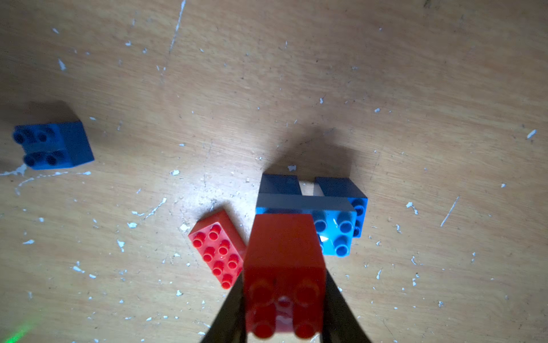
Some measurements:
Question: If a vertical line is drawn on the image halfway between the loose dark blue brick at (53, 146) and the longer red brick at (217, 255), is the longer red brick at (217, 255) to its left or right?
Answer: Right

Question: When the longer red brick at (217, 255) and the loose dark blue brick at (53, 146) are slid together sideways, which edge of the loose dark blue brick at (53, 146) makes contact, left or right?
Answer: Right

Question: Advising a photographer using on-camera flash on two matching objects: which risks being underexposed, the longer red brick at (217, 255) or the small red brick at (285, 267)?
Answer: The longer red brick

